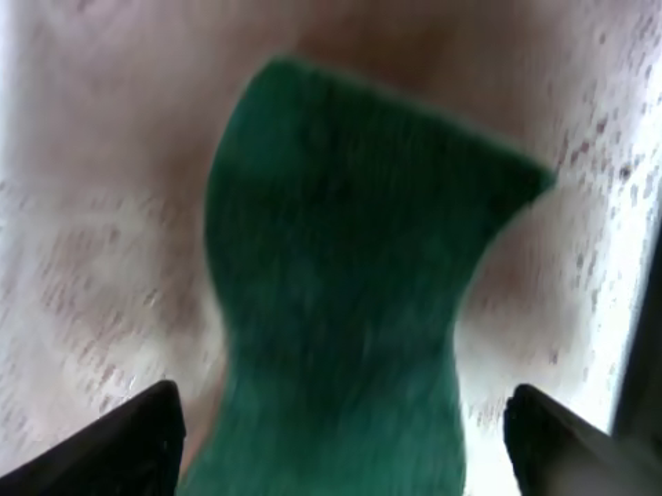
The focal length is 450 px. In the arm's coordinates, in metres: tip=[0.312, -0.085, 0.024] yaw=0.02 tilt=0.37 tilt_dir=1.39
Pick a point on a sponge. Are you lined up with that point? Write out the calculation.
Sponge: pixel (342, 276)
Spot straight below the gripper: (338, 395)
Offset right in the picture ≈ 0.002 m
Offset up in the picture ≈ 0.027 m
Picture right, in the arm's axes = (cos(yaw), sin(yaw)) = (cos(0.02), sin(0.02)) = (1.000, 0.020)
Picture up, in the arm's axes = (-sin(yaw), cos(yaw)) = (-0.020, 1.000)
Move = offset right × picture right + offset up × picture up = 0.002 × (1.000, 0.020) + 0.027 × (-0.020, 1.000) = (0.001, 0.027) m
Target = tip + move = (0.312, -0.085) + (0.001, 0.027) = (0.313, -0.058) m
Distance to move = √(0.001² + 0.027²) = 0.027 m
Lined up (within 0.02 m)? 0.027 ≥ 0.02, so no
